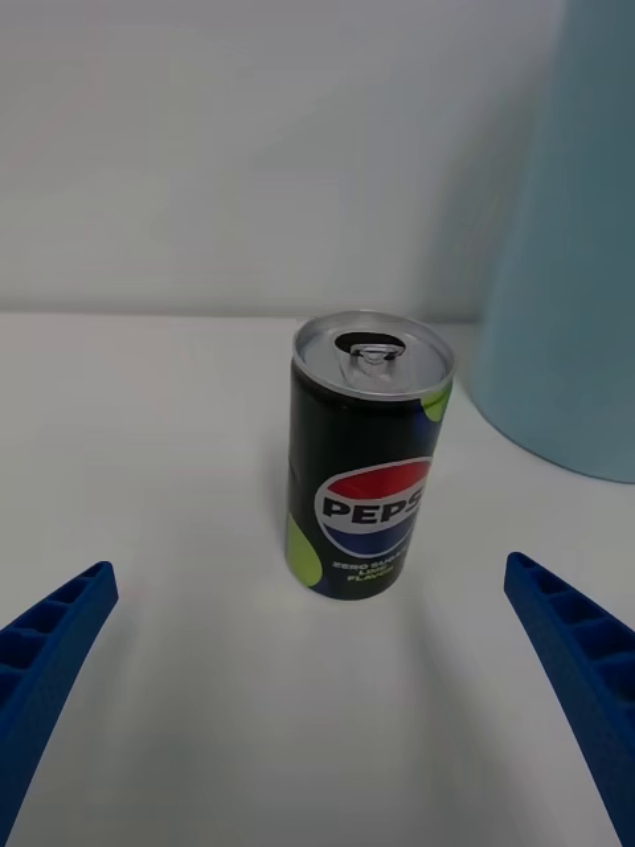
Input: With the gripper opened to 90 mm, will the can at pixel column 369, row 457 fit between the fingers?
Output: Yes.
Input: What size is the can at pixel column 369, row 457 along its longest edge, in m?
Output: About 0.110 m.
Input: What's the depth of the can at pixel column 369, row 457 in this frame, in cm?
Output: About 15.9 cm.
